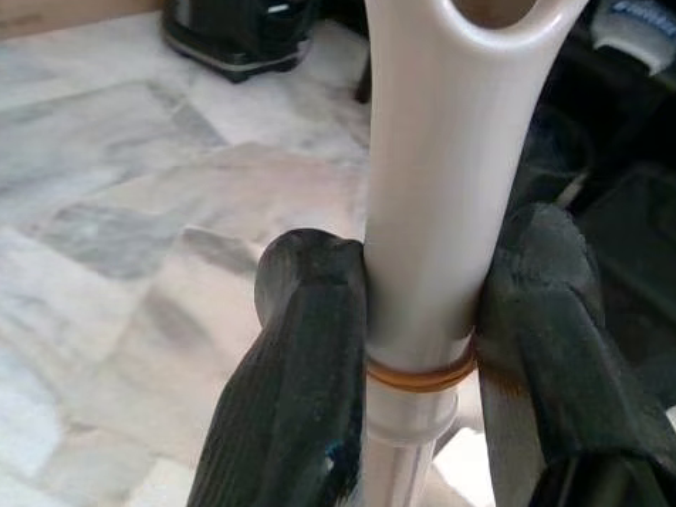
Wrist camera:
The picture puts the surface at (36, 323) at a depth of 93.6 cm.
The picture puts the surface at (176, 125) at a depth of 132.0 cm.
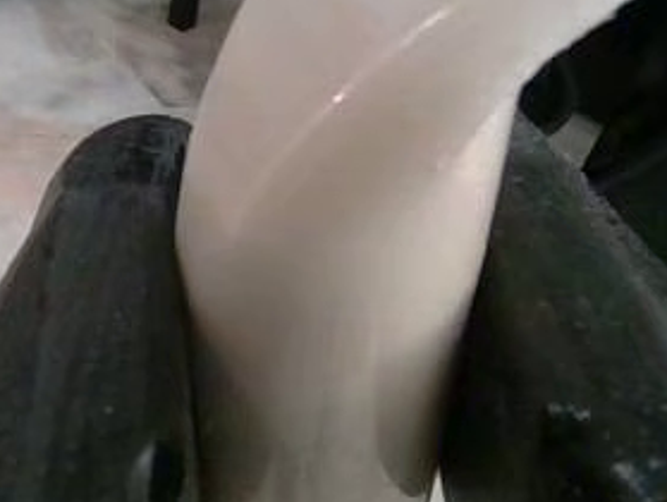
The picture puts the surface at (381, 395) at a depth of 6.8 cm.
The picture puts the surface at (63, 37) at a depth of 134.9 cm.
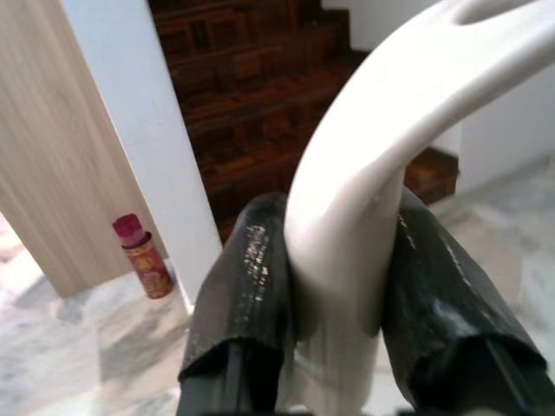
The picture puts the surface at (349, 399) at a depth of 8.8 cm.
The picture puts the surface at (15, 35) at a depth of 93.3 cm.
